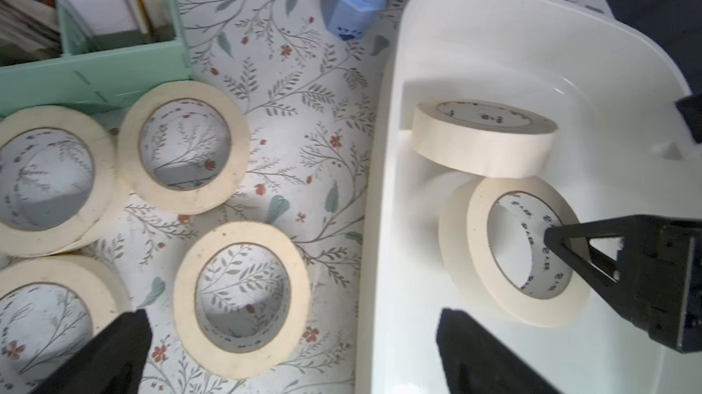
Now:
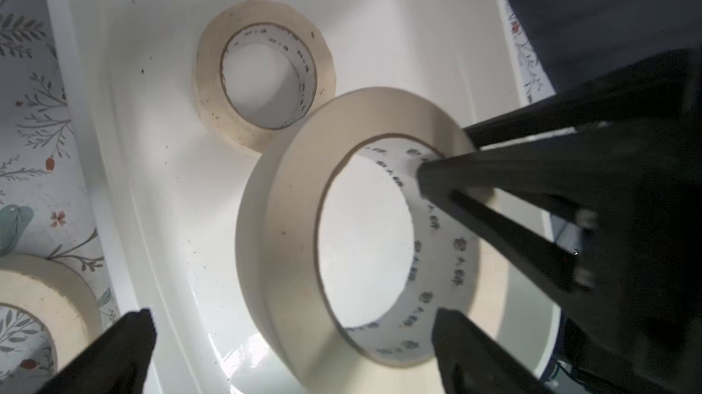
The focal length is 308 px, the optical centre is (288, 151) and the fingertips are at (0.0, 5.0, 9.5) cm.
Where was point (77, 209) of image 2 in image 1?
[313, 216]
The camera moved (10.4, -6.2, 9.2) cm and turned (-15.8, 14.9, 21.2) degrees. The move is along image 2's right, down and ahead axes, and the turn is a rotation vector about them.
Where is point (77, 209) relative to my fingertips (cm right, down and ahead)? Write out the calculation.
Match in image 1: (313, 216)
Lens distortion: small
Corrected for the turn = (313, 216) rotated by (15.8, -14.9, -21.2) degrees = (240, 133)
Parallax in x = 240 - 77 = 163 px
Pixels from centre = 240 - 288 = -48 px
Depth = (focal length * move right - pixels from centre * move ahead) / parallax = (308 * 10.4 - (-48) * 9.2) / 163 = (3203.2 - (-441.6)) / 163 = 3644.8 / 163 = 22.4 cm
Right of the camera ≈ -15.4 cm
Down from the camera ≈ 3.9 cm
From the fingertips = (right, down, depth) - fingertips = (-15.4, 3.9, 22.4) - (0.0, 5.0, 9.5) = (-15.4, -1.1, 12.9) cm
Is that point where the fingertips would close? no
